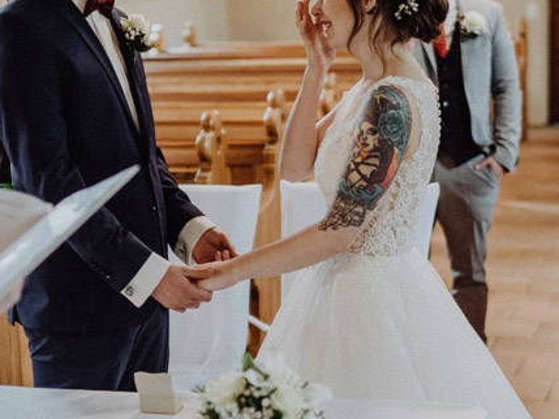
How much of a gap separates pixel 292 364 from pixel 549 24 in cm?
1101

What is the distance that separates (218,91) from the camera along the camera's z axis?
20.9ft

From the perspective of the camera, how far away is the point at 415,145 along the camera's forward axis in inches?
99.5

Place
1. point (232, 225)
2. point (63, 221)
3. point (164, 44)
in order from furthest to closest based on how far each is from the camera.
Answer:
point (164, 44)
point (232, 225)
point (63, 221)

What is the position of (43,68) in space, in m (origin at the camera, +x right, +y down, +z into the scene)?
(-0.46, -0.27, 2.61)

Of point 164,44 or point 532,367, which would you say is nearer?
point 532,367

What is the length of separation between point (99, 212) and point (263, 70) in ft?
15.8

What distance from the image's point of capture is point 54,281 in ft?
8.82

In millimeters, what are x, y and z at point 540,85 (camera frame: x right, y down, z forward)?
(2550, -1210, 13153)

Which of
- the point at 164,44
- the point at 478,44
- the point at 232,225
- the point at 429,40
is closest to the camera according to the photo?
the point at 429,40

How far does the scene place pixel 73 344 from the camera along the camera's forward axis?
273 cm

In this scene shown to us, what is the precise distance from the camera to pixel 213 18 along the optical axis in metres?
13.5

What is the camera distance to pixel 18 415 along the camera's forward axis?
7.42ft

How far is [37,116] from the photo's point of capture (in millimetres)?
2598

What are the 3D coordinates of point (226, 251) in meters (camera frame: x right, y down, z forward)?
(-0.11, 0.09, 2.80)

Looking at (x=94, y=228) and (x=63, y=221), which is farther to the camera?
(x=94, y=228)

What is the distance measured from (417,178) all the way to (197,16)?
10.7m

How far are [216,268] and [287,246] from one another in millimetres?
149

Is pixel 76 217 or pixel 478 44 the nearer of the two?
pixel 76 217

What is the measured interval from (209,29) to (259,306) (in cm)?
868

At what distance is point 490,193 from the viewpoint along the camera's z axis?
487cm

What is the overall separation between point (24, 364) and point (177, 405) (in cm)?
192

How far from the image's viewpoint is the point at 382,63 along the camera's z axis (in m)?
2.55
